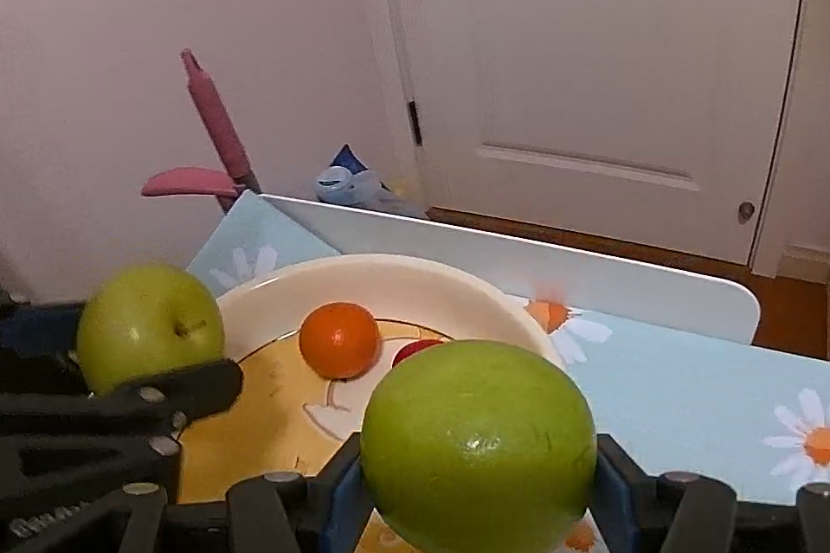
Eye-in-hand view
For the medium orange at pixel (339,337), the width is 3.7 centimeters.
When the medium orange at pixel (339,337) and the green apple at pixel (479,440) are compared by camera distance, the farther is the medium orange.
